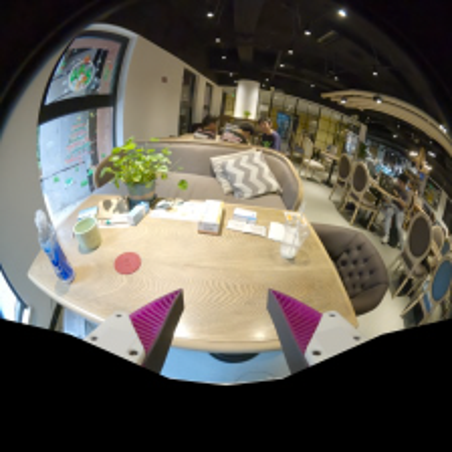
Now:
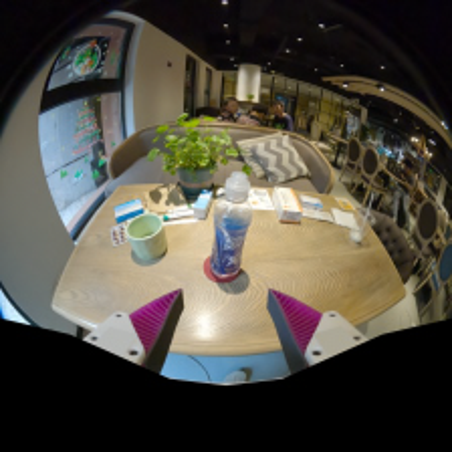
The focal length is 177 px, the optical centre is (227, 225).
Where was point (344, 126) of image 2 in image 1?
[342, 144]
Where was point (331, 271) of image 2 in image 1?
[232, 284]
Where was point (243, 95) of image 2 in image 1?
[240, 112]
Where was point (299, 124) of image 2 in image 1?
[299, 142]
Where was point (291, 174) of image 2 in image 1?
[259, 190]
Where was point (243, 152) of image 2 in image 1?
[215, 168]
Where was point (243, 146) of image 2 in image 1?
[216, 162]
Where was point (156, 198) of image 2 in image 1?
[107, 206]
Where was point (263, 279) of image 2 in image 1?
[154, 278]
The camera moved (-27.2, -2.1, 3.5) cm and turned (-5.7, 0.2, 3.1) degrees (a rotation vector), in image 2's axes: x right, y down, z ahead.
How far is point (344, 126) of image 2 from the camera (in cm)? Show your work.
Same point in image 1: (342, 144)
Lens distortion: too large to triangulate
Depth by eye ≈ 475.5 cm
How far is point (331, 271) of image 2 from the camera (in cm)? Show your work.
Same point in image 1: (232, 284)
Lens distortion: too large to triangulate
Depth by eye ≈ 41.6 cm
